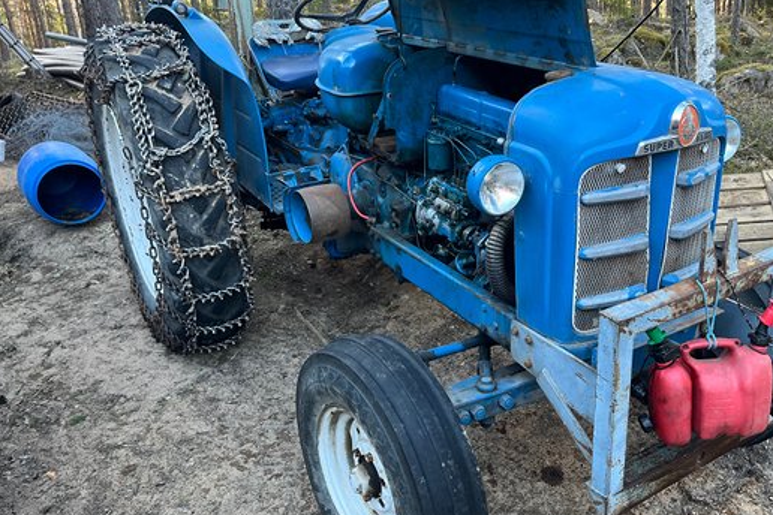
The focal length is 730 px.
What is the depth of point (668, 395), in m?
2.066
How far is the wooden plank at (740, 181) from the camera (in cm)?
471.5
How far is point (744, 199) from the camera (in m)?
4.576
